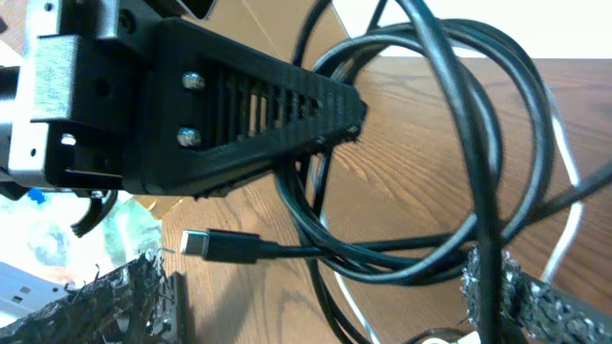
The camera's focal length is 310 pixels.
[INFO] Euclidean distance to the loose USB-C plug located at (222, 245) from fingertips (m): 0.03
